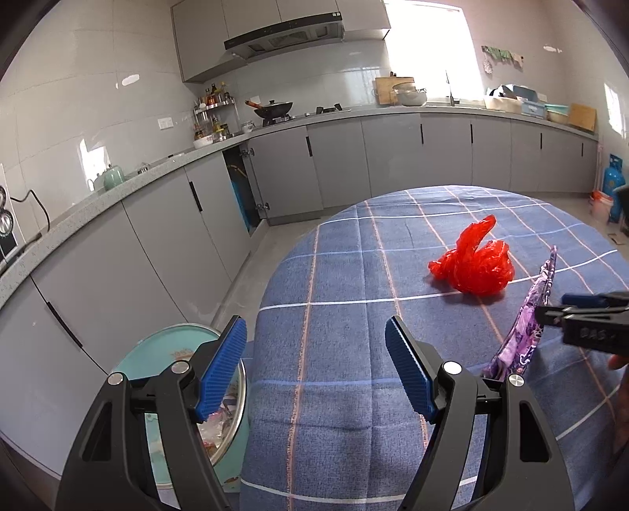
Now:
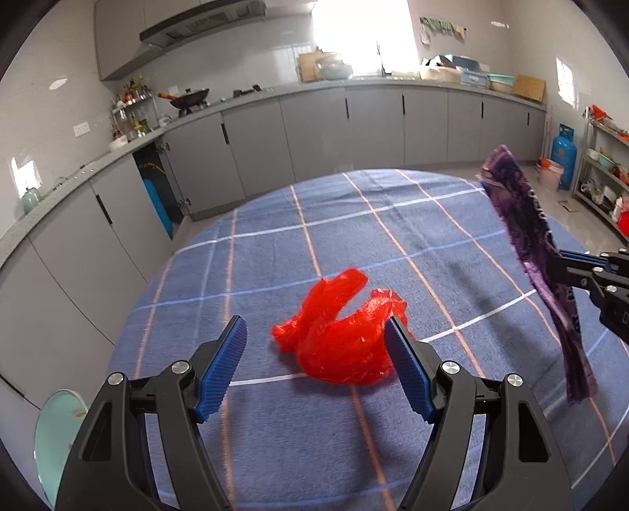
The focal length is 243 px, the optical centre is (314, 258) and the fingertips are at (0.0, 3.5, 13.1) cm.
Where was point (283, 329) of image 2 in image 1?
[438, 262]
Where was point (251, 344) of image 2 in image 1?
[409, 278]
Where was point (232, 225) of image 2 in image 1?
[368, 209]
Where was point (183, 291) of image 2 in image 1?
[341, 247]
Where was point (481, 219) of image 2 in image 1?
[541, 223]
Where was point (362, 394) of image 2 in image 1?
[489, 303]
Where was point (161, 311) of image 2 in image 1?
[324, 258]
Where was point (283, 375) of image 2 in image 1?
[436, 293]
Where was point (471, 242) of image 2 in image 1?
[535, 235]
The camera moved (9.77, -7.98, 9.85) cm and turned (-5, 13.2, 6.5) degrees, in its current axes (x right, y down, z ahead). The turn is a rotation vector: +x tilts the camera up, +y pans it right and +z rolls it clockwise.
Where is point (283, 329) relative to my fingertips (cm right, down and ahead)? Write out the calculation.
Same point in image 1: (438, 262)
Lens distortion: small
Without the rotation = (438, 262) rotated by (5, -13.2, -6.5) degrees = (373, 231)
Shift in y = 231 − 329 = -98 px
Pixels from centre = 231 − 258 = -27 px
Depth = (focal length × move down − pixels from centre × move ahead) / shift = (243 × (-7.98) − (-27) × 9.85) / (-98) = (-1939.14 − (-265.95)) / (-98) = -1673.19 / (-98) = 17.1 cm
Right of the camera ≈ -2.3 cm
Down from the camera ≈ 5.2 cm
From the fingertips = (right, down, depth) − fingertips = (-2.3, 5.2, 17.1) − (0.0, 3.5, 13.1) = (-2.3, 1.7, 4.0) cm
Would the fingertips close on that exact spot? no
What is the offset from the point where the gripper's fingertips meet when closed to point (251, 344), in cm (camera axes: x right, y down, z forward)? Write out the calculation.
Same point in image 1: (409, 278)
Lens distortion: too large to triangulate
Estimated depth ≈ 18.3 cm
Right of the camera ≈ -5.2 cm
Down from the camera ≈ 6.9 cm
From the fingertips = (right, down, depth) − fingertips = (-5.2, 6.9, 18.3) − (0.0, 3.5, 13.1) = (-5.2, 3.4, 5.2) cm
Would the fingertips close on that exact spot? no
